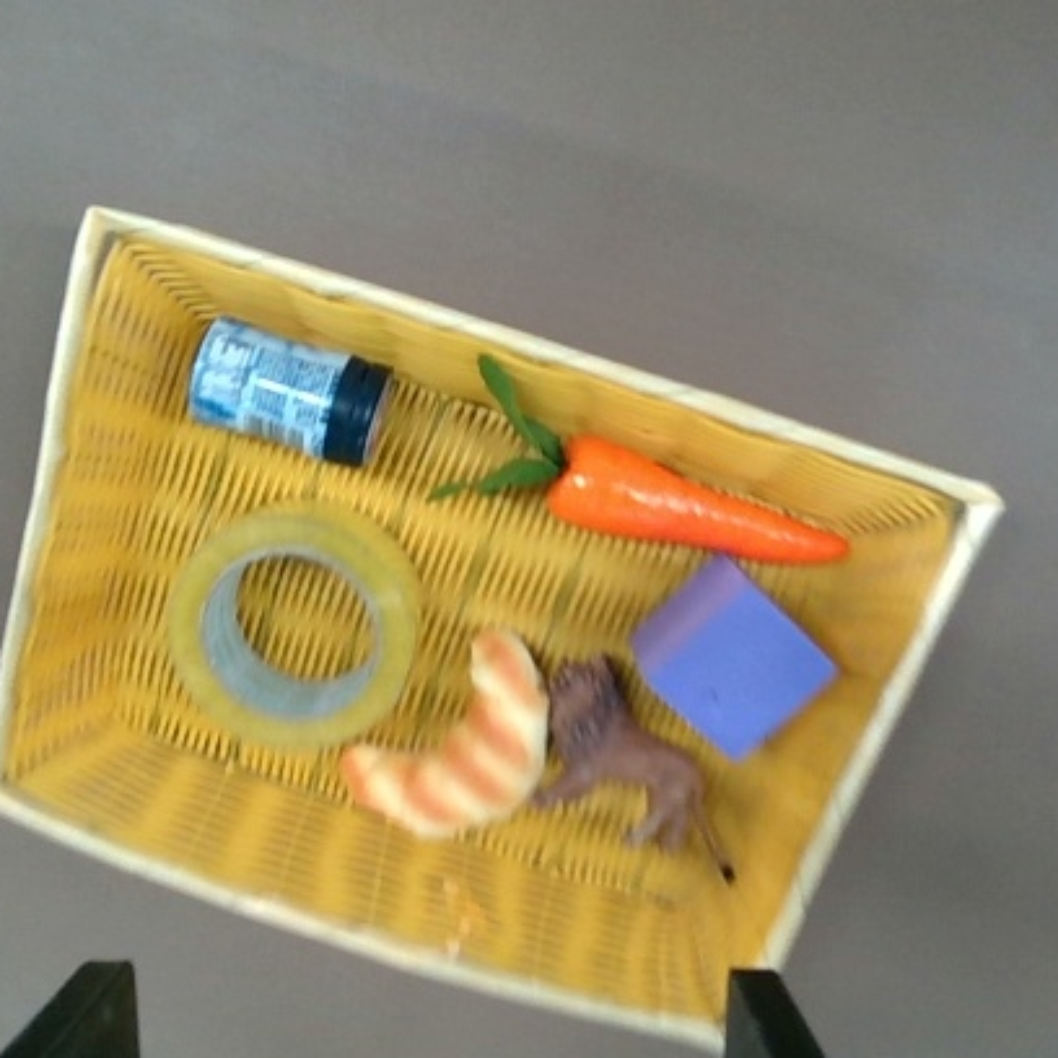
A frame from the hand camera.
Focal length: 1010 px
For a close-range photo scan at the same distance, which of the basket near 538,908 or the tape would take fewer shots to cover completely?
the tape
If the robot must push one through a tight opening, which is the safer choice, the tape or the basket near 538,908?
the tape
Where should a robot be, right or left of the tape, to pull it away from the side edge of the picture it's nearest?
right
